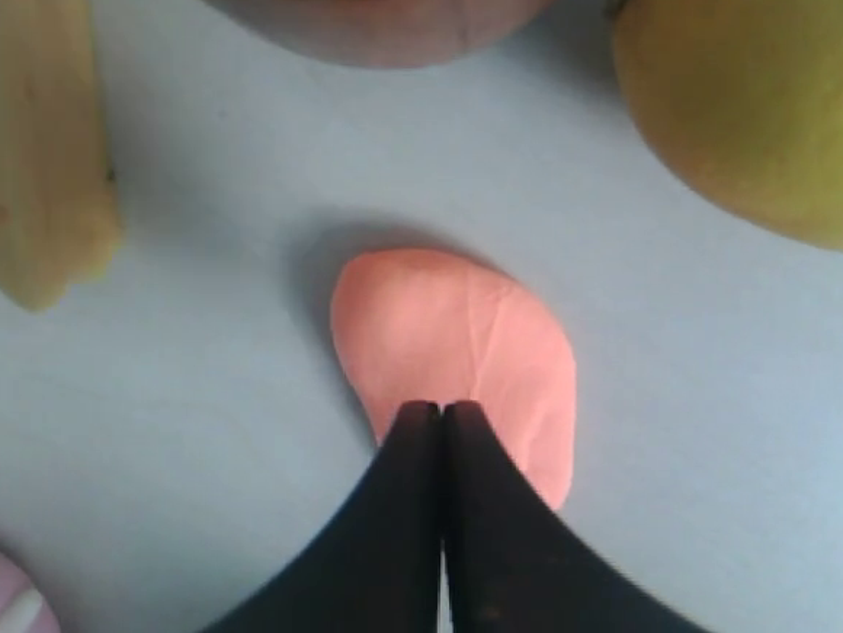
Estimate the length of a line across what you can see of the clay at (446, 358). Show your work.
Actual size ≈ 5.6 cm
Edges: (332, 314), (574, 408)
Size in pixels = sqrt((574 - 332)^2 + (408 - 314)^2) = 260 px
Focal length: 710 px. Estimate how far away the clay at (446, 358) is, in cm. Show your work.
Distance = focal length * actual size / size in pixels = 710 * 5.6 / 260 = 15.3 cm
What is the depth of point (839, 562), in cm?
16.8
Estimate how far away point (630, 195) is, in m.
0.148
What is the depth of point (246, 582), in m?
0.169
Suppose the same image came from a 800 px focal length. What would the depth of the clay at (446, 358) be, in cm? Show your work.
Distance = focal length * actual size / size in pixels = 800 * 5.6 / 260 = 17.2 cm
